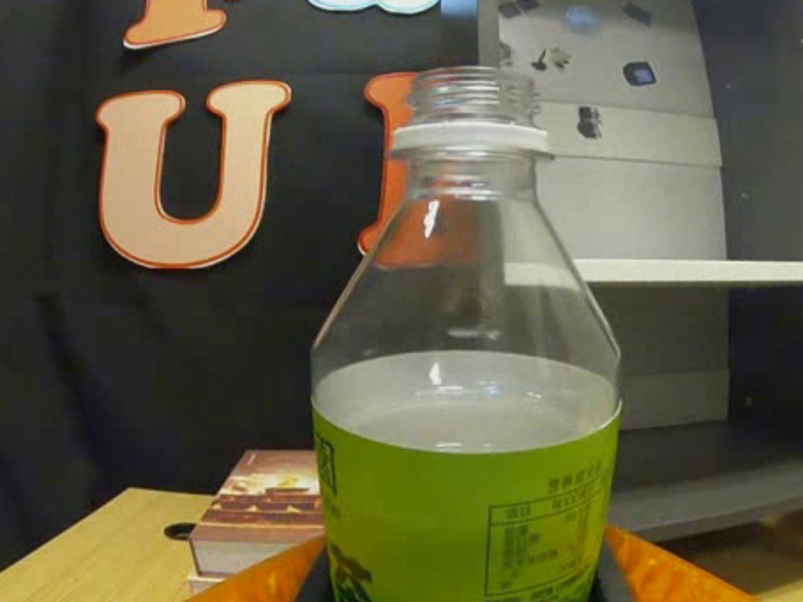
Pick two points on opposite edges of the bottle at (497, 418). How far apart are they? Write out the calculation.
Real span ≈ 5.8 cm
Edges: (313, 418), (620, 418)
Span in the image = 620 − 313 = 307 px
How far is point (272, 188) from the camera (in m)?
0.768
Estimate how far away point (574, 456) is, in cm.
9.4
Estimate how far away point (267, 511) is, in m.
0.412
